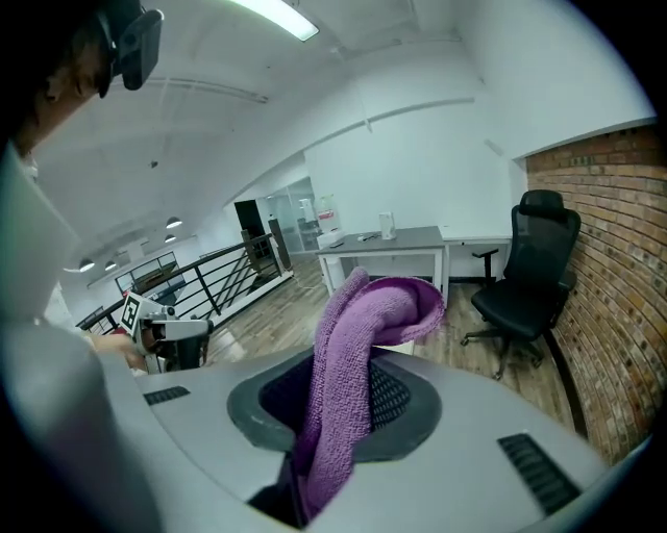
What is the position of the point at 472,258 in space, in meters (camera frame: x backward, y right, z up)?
(-1.530, 1.617, 0.120)

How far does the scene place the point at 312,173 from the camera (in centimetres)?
210.8

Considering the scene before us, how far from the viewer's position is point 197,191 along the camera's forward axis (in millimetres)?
3652

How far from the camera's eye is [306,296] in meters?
2.413

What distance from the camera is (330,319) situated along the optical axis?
0.097 m

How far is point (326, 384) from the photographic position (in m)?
0.081

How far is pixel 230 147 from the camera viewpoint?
2518 millimetres

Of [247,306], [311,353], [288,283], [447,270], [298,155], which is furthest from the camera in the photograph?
[288,283]

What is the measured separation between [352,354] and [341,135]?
2.387 metres

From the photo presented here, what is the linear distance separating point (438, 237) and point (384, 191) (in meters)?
0.915

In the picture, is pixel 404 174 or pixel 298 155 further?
pixel 298 155

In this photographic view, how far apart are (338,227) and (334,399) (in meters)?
2.167

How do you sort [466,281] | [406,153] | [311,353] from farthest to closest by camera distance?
1. [466,281]
2. [406,153]
3. [311,353]

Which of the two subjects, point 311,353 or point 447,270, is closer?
point 311,353

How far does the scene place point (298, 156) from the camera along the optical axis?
2144 millimetres

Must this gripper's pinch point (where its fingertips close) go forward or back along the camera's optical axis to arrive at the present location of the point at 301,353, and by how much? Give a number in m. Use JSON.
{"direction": "back", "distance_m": 0.019}

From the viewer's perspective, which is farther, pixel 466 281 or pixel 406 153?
pixel 466 281

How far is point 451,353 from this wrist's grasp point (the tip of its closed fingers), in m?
1.369

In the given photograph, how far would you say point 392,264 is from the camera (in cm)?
211.0

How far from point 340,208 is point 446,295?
5.554 feet

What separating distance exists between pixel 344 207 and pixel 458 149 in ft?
5.033

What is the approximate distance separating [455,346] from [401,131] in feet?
7.168

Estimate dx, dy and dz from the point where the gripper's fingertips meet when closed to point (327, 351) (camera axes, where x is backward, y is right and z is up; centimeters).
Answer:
(1.8, 0.2, 0.3)

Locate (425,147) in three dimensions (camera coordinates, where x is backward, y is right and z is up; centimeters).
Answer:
(-131.1, 95.8, 130.9)

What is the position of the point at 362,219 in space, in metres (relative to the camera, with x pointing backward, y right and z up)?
(-2.031, 0.341, 0.662)

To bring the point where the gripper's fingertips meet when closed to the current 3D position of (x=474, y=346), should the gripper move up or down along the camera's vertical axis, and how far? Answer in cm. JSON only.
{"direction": "down", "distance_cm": 55.8}

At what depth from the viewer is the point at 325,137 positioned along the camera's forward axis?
1.780 metres
